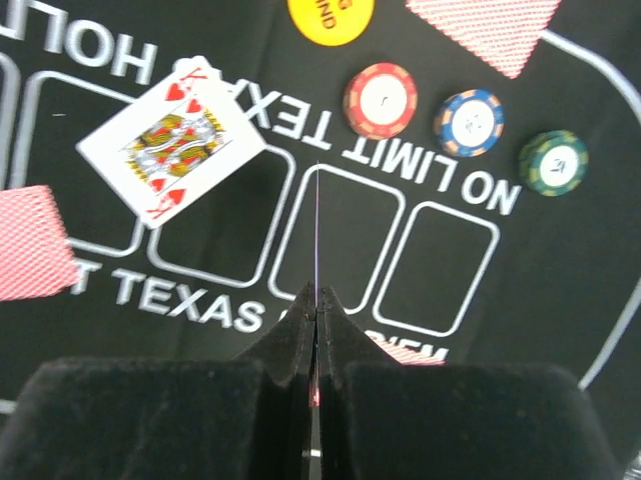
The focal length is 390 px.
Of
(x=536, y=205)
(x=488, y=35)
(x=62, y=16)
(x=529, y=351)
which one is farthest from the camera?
(x=529, y=351)

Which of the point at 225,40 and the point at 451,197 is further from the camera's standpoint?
the point at 451,197

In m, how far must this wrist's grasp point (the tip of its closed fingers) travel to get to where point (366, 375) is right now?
0.116

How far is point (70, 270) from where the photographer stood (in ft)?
0.793

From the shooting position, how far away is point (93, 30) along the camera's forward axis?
208 mm

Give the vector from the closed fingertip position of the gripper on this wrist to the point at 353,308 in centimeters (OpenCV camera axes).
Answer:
(2.5, 2.7, 13.5)

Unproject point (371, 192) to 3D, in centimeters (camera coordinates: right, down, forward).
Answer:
(3.3, -3.4, 26.1)

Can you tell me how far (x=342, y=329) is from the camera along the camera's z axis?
0.327 feet

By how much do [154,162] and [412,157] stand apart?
0.161 metres

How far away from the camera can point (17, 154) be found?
218mm

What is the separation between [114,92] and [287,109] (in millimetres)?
98

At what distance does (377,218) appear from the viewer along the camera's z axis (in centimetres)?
26.7

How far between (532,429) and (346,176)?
232mm

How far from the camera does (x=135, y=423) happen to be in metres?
0.031

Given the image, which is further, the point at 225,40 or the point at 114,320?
the point at 114,320

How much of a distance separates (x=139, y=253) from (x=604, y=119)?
33.0 cm

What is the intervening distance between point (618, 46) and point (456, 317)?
0.216 meters

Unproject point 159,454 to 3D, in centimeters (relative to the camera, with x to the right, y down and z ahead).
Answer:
(-1.2, 1.6, 2.9)

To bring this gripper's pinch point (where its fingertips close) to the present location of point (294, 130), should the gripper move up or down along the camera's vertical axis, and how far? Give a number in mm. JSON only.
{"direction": "up", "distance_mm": 89}

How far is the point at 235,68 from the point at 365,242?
0.136m

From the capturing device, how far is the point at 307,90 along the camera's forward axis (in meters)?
0.236

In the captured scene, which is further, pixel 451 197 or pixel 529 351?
pixel 529 351

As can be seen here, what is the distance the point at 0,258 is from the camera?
23.3cm

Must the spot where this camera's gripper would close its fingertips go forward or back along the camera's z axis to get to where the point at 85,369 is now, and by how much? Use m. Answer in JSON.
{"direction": "back", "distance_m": 0.116}

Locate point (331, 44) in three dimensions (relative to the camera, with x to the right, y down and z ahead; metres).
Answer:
(0.006, -0.117, 0.228)

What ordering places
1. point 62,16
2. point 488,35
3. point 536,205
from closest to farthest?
point 62,16 → point 488,35 → point 536,205

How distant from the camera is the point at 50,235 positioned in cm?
23.4
